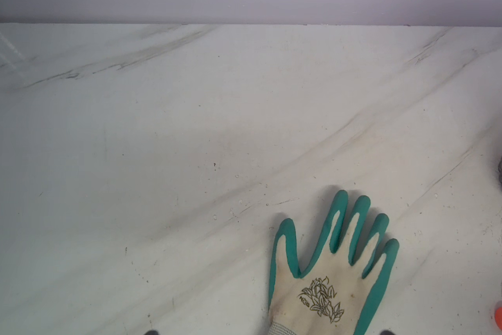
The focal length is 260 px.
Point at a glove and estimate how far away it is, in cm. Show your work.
Position in the image: (324, 302)
Edges: (268, 297), (367, 327)
Apparent size = √((367 - 268)² + (327 - 297)²) = 103 px
Real size ≈ 10.2 cm
Depth = focal length · real size / apparent size = 260 · 10.2 / 103 = 25.7 cm
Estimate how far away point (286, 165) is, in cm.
32.6
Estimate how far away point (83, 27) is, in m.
0.37
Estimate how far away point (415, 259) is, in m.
0.30
